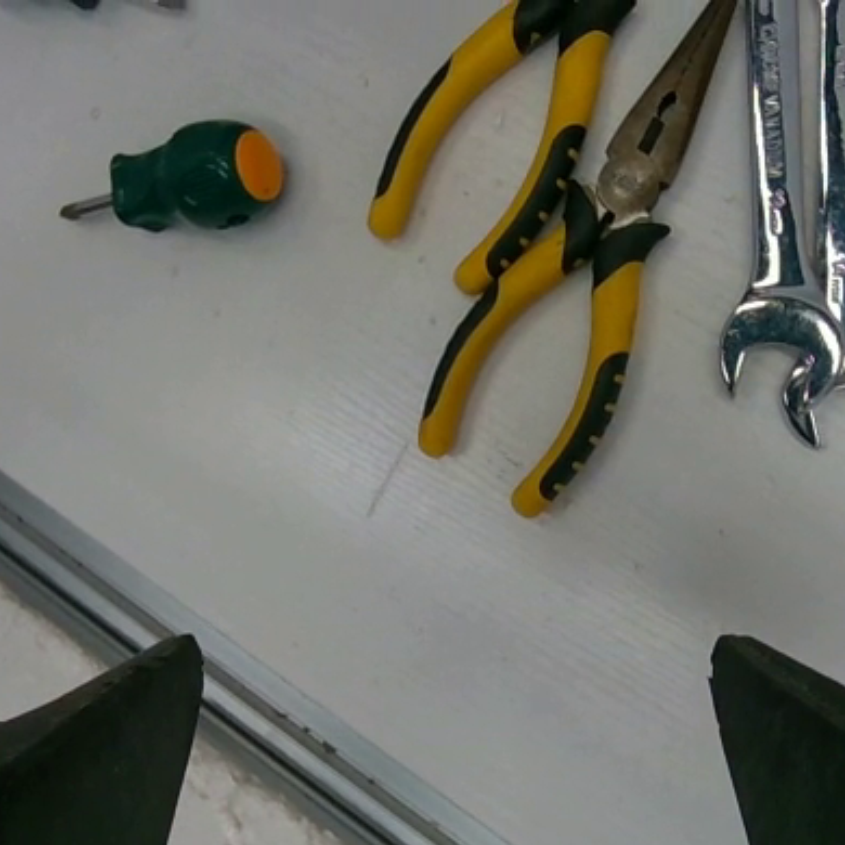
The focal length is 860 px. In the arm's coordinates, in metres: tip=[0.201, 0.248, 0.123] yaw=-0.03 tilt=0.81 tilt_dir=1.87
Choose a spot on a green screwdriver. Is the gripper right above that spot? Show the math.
Green screwdriver: at (215, 174)
Where the gripper would land: (593, 564)
Offset right in the picture ≈ -0.115 m
Offset up in the picture ≈ 0.126 m
Picture right, in the arm's axes = (cos(yaw), sin(yaw)) = (cos(-0.03), sin(-0.03)) = (1.000, -0.030)
Picture up, in the arm's axes = (-sin(yaw), cos(yaw)) = (0.030, 1.000)
Move = offset right × picture right + offset up × picture up = -0.115 × (1.000, -0.030) + 0.126 × (0.030, 1.000) = (-0.111, 0.129) m
New position = tip + move = (0.201, 0.248) + (-0.111, 0.129) = (0.090, 0.377) m
Distance to move = √((-0.111)² + 0.129²) = 0.170 m
Lined up (within 0.02 m)? 0.170 ≥ 0.02, so no
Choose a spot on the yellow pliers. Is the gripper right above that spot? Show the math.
Yellow pliers: at (609, 228)
Where the gripper would land: (593, 564)
Offset right in the picture ≈ 0.007 m
Offset up in the picture ≈ 0.102 m
Picture right, in the arm's axes = (cos(yaw), sin(yaw)) = (cos(-0.03), sin(-0.03)) = (1.000, -0.030)
Picture up, in the arm's axes = (-sin(yaw), cos(yaw)) = (0.030, 1.000)
Move = offset right × picture right + offset up × picture up = 0.007 × (1.000, -0.030) + 0.102 × (0.030, 1.000) = (0.010, 0.102) m
New position = tip + move = (0.201, 0.248) + (0.010, 0.102) = (0.211, 0.350) m
Distance to move = √(0.010² + 0.102²) = 0.102 m
Lined up (within 0.02 m)? 0.102 ≥ 0.02, so no
